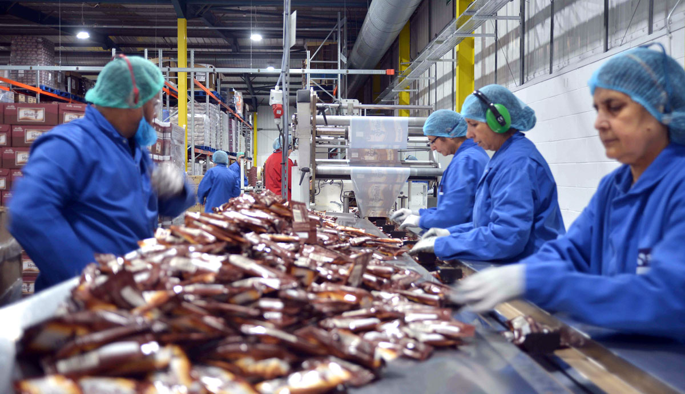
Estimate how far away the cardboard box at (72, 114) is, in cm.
527.7
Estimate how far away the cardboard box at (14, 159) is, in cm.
522.3
